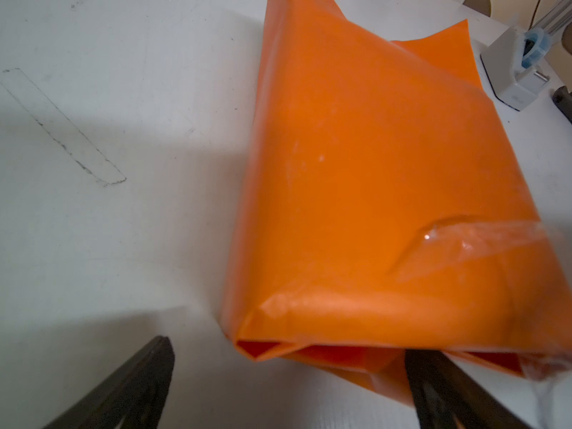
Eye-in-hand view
Operator: I need to know which is nearer the camera, the surface at x=107, y=48 or the surface at x=62, y=221. Reply in plain English.
Robot: Comparing how far the surface at x=107, y=48 and the surface at x=62, y=221 are from the camera, the nearer is the surface at x=62, y=221.
Operator: From this vantage point, how far off is the surface at x=187, y=324? Roughly is fine. Reply in plain English.
Robot: The estimated depth of the surface at x=187, y=324 from the camera is 116mm.
Operator: which one is more distant the surface at x=415, y=144 or the surface at x=186, y=175
Reply in plain English.
Robot: Out of the surface at x=415, y=144 and the surface at x=186, y=175, the one further from the camera is the surface at x=186, y=175.
Operator: What's the depth of the surface at x=82, y=252 in this frame? Roughly is fine. Reply in plain English.
Robot: Seen from the camera, the surface at x=82, y=252 lies at a depth of 114mm.
Operator: From where this photo was taken, how far away is the surface at x=72, y=209? Roughly is fine. Reply in plain English.
Robot: The image puts the surface at x=72, y=209 at a depth of 120mm.
Operator: If I drew a straight line from the surface at x=187, y=324 to the surface at x=82, y=252, how long would it be? Roughly is fine. Reply in plain English.
Robot: Straight-line distance, the surface at x=187, y=324 to the surface at x=82, y=252: 58mm.
Operator: Between the surface at x=72, y=209 and the surface at x=186, y=175, how far is it? Roughly is fine. Reply in plain English.
Robot: Straight-line distance, the surface at x=186, y=175 to the surface at x=72, y=209: 55mm.
